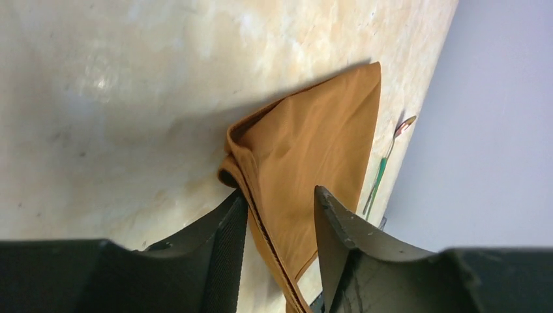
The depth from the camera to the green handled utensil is 0.524 metres.
